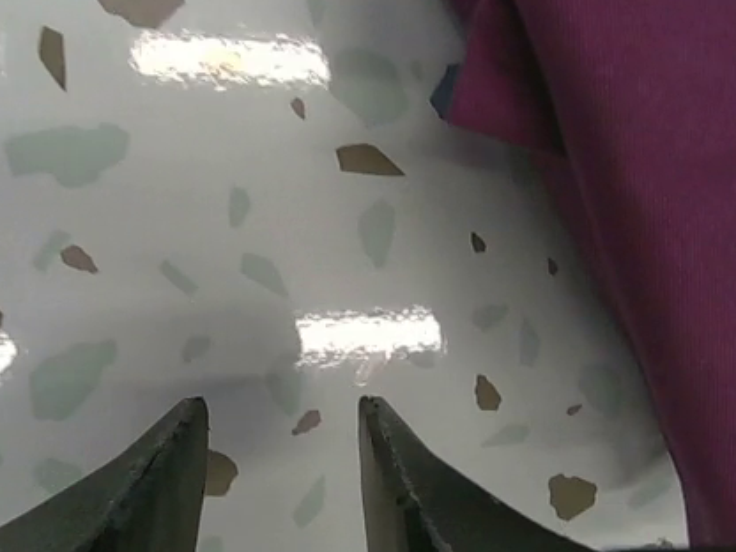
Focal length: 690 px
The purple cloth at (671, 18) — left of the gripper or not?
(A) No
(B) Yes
A
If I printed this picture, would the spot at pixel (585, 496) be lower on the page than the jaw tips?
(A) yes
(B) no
A
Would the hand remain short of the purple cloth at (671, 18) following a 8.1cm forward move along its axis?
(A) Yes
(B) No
B
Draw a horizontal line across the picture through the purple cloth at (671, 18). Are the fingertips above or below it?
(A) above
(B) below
B
